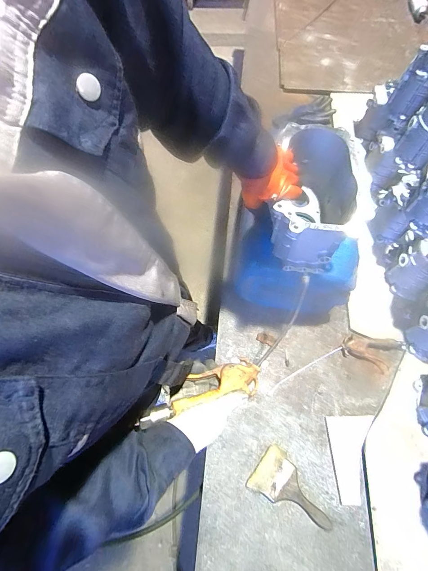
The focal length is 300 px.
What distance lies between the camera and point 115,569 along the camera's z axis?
97.4 cm

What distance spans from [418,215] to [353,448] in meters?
0.596

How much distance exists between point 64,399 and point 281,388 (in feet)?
2.318

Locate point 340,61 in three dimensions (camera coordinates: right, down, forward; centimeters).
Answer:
(51.7, -91.6, 124.4)

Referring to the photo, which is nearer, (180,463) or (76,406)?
(76,406)

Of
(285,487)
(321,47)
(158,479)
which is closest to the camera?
(158,479)

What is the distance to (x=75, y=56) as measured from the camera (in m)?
0.168

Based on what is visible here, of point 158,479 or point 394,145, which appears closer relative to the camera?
point 158,479

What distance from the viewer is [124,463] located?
0.322 meters

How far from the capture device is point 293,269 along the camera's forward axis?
65.7cm

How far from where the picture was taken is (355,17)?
53.44 inches

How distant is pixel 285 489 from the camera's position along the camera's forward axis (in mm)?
707

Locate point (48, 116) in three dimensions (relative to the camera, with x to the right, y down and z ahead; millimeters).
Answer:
(-84, -86, 155)

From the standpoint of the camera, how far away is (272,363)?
0.827m

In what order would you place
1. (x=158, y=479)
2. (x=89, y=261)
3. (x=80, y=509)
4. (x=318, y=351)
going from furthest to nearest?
(x=318, y=351), (x=158, y=479), (x=80, y=509), (x=89, y=261)

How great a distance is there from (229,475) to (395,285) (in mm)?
677

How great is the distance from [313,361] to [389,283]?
323 mm

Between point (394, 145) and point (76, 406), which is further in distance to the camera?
point (394, 145)

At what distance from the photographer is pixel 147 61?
25.9 cm

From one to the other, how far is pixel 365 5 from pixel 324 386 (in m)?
1.686

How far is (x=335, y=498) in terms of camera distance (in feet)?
2.293

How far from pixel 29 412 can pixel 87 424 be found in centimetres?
5.0

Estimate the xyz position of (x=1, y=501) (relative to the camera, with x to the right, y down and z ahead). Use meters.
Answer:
(-0.103, 0.105, 0.148)
